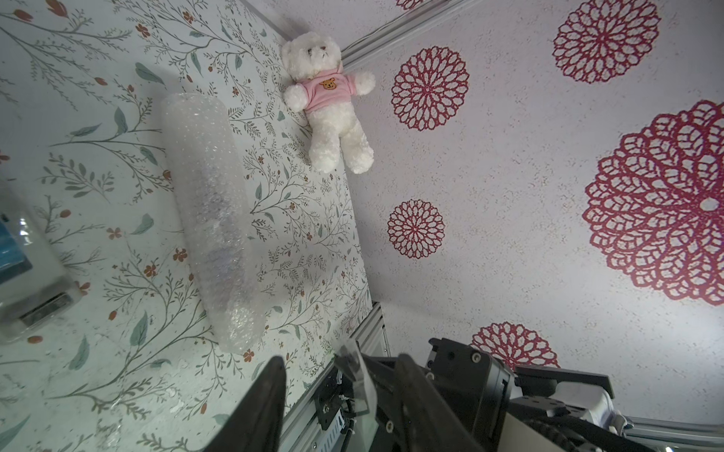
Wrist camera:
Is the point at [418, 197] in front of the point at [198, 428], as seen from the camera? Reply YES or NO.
NO
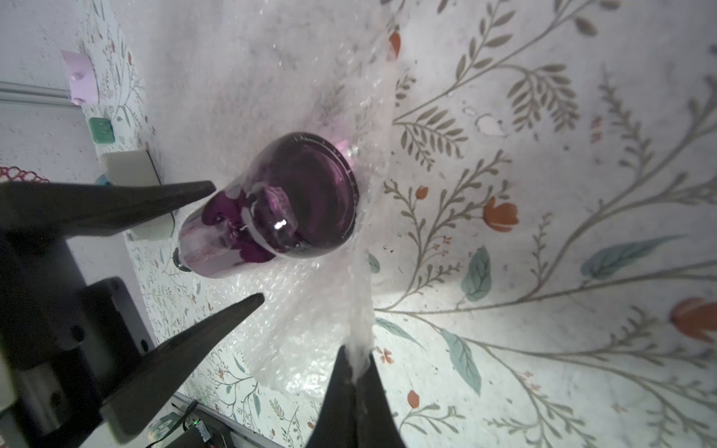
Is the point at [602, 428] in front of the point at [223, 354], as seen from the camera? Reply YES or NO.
YES
